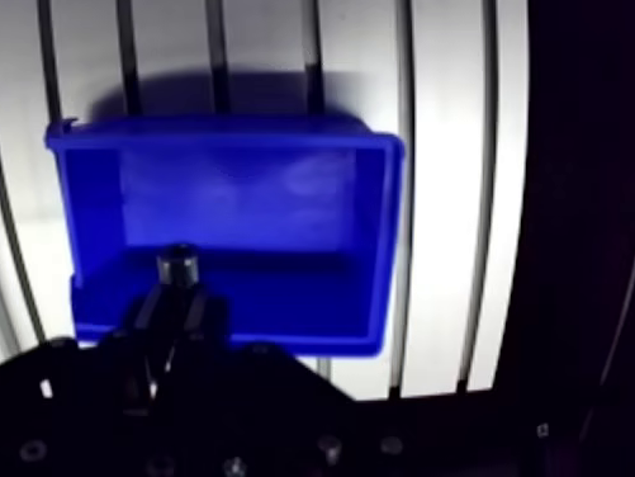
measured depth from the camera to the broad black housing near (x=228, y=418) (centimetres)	9.8
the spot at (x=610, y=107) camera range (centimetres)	119.6
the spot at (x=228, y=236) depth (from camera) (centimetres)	27.8
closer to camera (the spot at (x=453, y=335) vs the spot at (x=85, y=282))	spot at (x=85, y=282)
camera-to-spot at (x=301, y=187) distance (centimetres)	26.9
